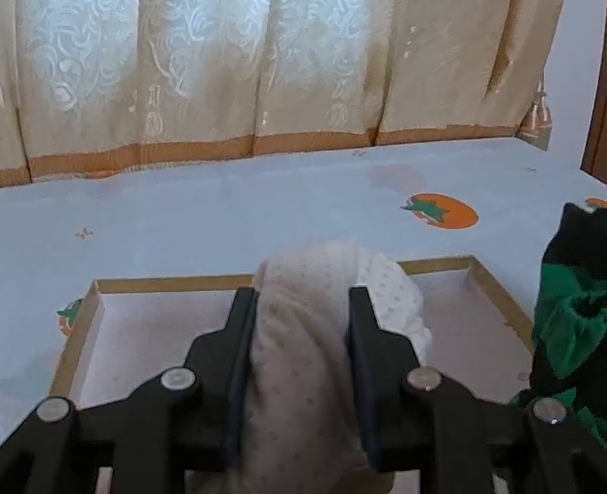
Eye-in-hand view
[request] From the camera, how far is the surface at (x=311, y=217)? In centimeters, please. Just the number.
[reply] 43.3
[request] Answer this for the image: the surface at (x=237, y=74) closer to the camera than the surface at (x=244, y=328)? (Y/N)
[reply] N
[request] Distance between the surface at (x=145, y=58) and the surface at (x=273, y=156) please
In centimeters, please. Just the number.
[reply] 22.0
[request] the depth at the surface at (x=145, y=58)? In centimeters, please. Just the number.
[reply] 43.5
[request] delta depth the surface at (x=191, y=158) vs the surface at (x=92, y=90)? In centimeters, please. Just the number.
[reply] 10.2
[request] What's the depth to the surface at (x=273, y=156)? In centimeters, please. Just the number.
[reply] 56.7
